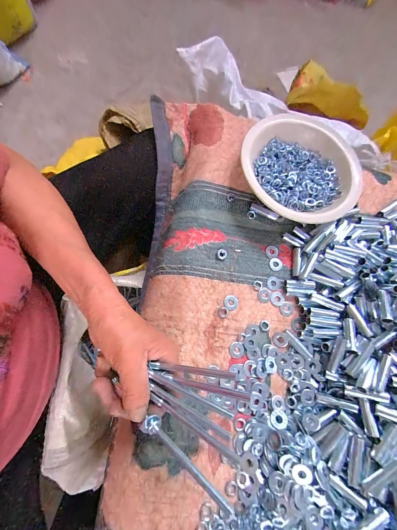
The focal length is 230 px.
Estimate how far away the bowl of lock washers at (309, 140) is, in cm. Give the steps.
Edge pixels: (241, 166), (361, 167)
Actual span ≈ 17.4 cm
Apparent span = √((361 - 241)² + (167 - 166)²) = 120 px
Distance = focal length × actual span / apparent span = 230 × 17.4 / 120 = 33.3 cm
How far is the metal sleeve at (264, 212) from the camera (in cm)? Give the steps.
Edge pixels: (250, 206), (279, 217)
Actual span ≈ 4.5 cm
Apparent span = √((279 - 250)² + (217 - 206)²) = 31 px
Distance = focal length × actual span / apparent span = 230 × 4.5 / 31 = 33.4 cm
